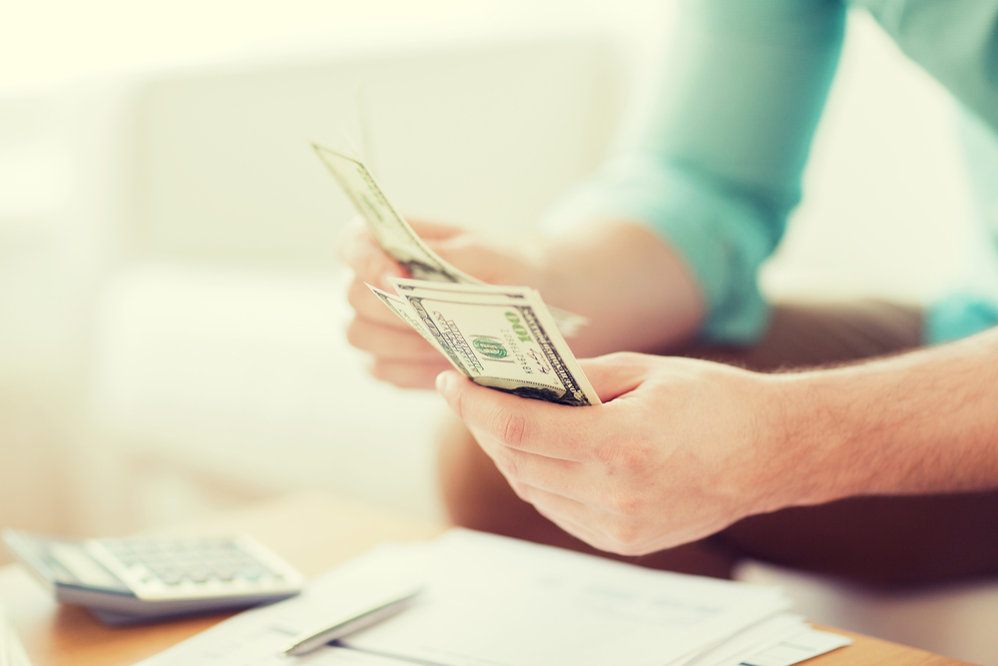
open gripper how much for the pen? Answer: around 0.3 inches
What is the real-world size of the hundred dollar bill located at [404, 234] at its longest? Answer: around 5.9 inches
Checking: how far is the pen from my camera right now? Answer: around 21.0 inches
